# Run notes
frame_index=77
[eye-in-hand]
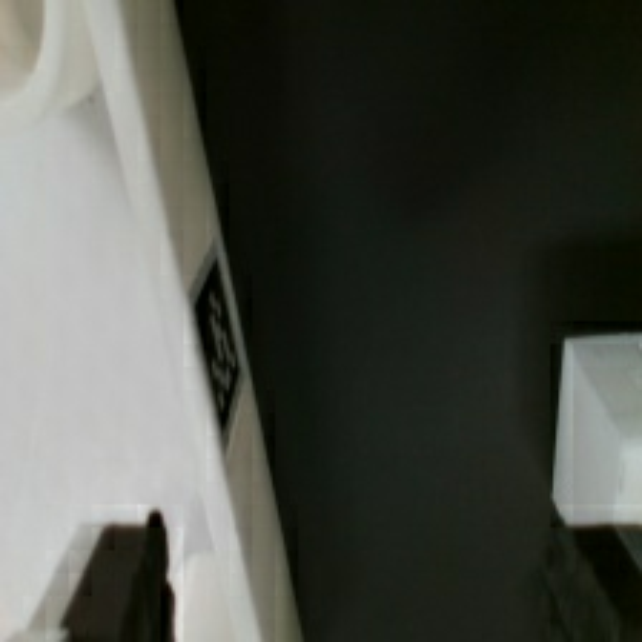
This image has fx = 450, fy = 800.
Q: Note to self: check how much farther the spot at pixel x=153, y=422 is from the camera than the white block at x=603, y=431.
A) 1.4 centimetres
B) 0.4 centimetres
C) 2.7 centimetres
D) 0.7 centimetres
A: C
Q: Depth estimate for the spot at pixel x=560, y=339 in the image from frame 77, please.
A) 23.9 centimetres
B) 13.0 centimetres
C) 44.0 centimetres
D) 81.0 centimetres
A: B
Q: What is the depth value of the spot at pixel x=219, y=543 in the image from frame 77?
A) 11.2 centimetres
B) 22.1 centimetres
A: A
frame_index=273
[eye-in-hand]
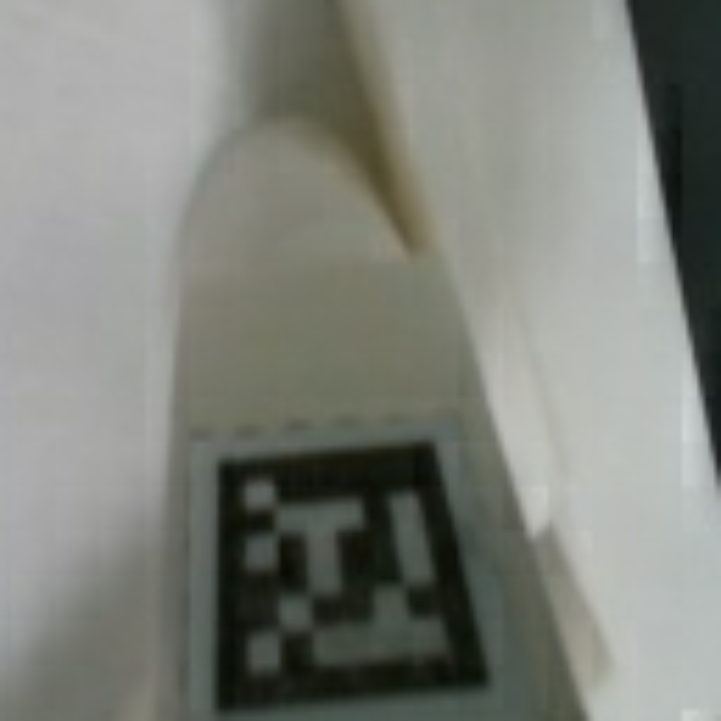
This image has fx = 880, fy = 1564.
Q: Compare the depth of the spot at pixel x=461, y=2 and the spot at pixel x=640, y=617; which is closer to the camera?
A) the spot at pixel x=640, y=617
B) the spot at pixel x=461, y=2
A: B
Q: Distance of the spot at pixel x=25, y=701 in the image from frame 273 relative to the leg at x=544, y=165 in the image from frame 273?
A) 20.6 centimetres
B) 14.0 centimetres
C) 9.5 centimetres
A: C
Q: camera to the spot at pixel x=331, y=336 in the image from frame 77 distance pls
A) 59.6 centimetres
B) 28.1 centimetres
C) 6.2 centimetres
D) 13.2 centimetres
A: D
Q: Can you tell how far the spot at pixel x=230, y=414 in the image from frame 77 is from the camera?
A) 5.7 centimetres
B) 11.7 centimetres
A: B
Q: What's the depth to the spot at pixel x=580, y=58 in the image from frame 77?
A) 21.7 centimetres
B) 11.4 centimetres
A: B
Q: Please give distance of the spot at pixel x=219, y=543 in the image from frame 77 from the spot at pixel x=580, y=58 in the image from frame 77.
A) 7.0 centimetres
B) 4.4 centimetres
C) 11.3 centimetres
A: C
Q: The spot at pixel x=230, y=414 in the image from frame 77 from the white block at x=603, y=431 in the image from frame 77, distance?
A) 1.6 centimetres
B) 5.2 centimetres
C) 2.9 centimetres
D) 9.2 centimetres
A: D
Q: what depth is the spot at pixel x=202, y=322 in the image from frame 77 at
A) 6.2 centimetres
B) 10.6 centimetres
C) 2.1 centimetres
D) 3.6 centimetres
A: B
